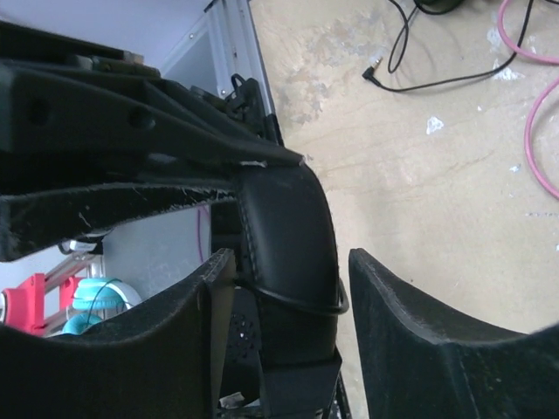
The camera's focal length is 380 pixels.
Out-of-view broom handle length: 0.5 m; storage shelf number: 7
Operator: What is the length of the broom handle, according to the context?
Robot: 0.5 m
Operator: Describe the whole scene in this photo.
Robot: Dark gripper fingers reach in from the left and bottom of the view, around a black, curved object with a thin black cord across it. Behind it is a worn beige surface with a black cable and a pink cable lying on it. At the lower left, there are some pink and turquoise items beside a pale grey area.
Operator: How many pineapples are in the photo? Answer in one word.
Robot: Zero
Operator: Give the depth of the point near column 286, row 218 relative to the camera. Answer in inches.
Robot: 5.7 inches
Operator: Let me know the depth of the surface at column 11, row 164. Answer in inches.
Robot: 4.5 inches
